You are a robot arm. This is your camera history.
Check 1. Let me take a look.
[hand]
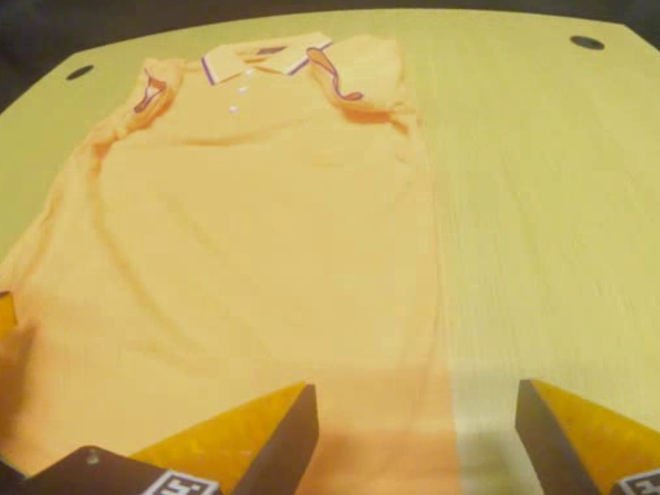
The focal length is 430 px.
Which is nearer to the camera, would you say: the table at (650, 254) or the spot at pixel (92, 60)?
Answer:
Going with the table at (650, 254).
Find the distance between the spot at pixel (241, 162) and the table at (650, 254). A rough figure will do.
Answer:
Looks like 320 millimetres.
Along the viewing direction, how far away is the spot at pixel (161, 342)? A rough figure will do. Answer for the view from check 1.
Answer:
That's 234 millimetres.
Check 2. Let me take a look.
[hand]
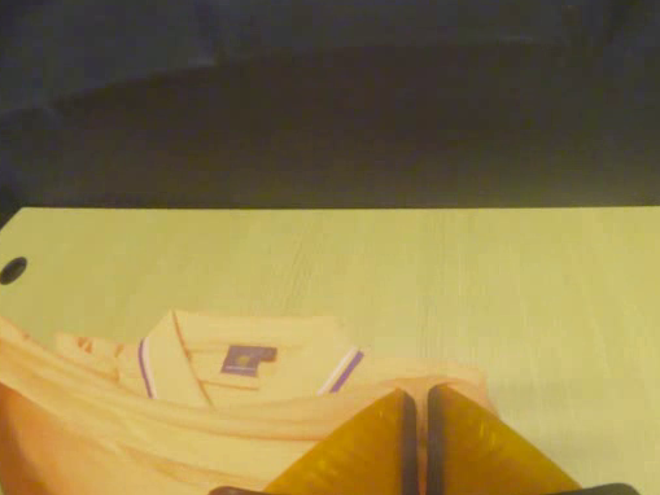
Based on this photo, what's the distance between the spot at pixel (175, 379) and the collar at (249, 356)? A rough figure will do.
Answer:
Close to 62 millimetres.
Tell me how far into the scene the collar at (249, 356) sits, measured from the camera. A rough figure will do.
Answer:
Its depth is about 287 millimetres.
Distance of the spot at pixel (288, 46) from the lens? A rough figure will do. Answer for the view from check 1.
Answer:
The depth is 478 millimetres.
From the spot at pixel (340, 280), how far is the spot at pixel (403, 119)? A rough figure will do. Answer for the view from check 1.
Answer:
They're about 179 millimetres apart.
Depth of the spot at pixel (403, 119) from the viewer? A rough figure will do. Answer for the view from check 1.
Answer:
Around 335 millimetres.
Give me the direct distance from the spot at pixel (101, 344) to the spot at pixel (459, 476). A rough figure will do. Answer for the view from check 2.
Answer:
Approximately 330 millimetres.
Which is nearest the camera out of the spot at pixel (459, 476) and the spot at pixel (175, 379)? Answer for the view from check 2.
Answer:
The spot at pixel (459, 476), it seems.
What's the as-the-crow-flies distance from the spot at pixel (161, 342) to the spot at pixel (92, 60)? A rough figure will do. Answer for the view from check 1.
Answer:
Around 693 millimetres, point to point.
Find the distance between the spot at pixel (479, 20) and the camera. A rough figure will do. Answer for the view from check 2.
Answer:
It's about 265 millimetres away.
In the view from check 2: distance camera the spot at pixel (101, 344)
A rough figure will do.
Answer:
317 millimetres from the camera.
